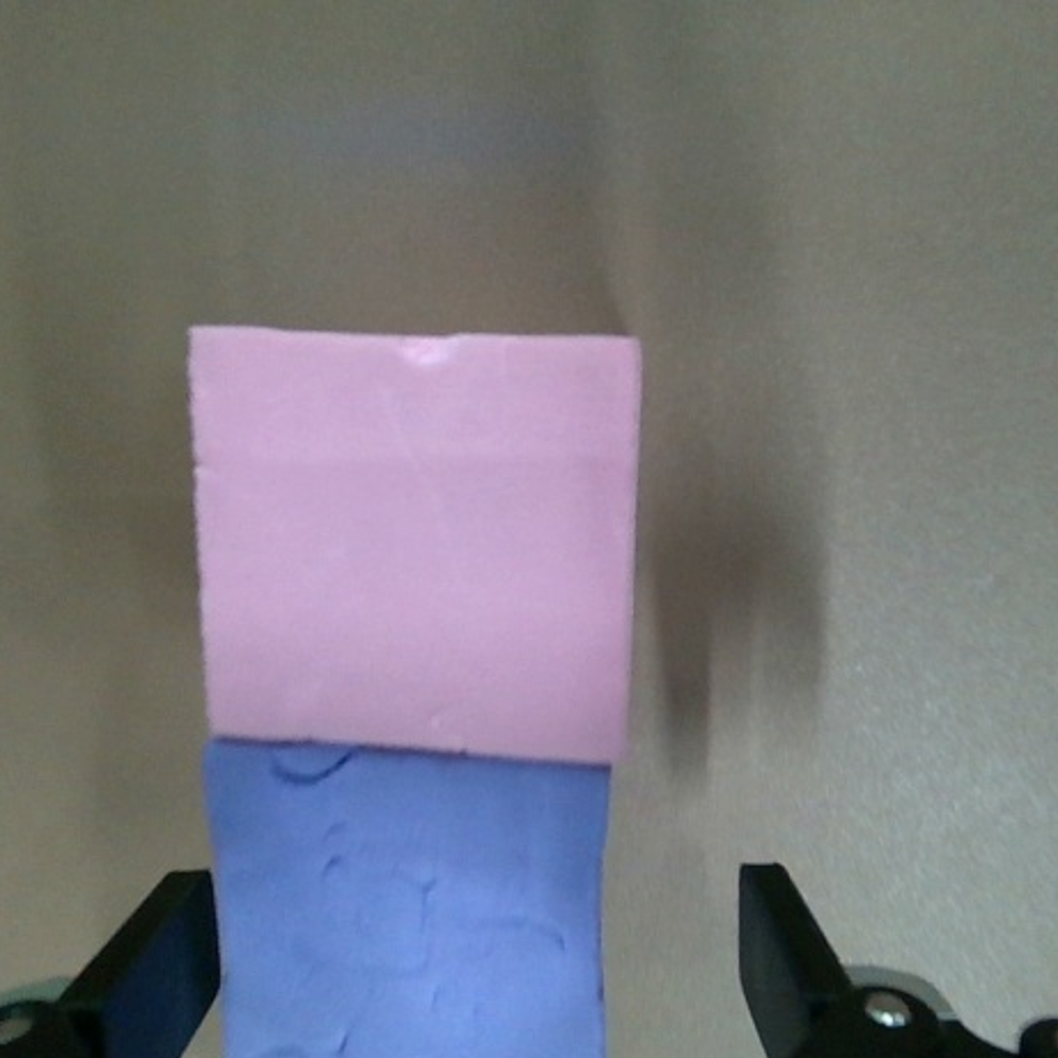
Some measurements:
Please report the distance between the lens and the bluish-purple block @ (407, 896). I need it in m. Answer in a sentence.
In camera coordinates, the bluish-purple block @ (407, 896) has a depth of 0.133 metres.
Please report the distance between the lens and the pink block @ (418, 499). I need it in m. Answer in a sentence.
In camera coordinates, the pink block @ (418, 499) has a depth of 0.124 metres.
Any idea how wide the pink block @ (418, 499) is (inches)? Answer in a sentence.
The real-world width of the pink block @ (418, 499) is close to 2.4 inches.
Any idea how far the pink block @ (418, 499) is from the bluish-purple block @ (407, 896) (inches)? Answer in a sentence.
The actual distance between the pink block @ (418, 499) and the bluish-purple block @ (407, 896) is close to 2.4 inches.
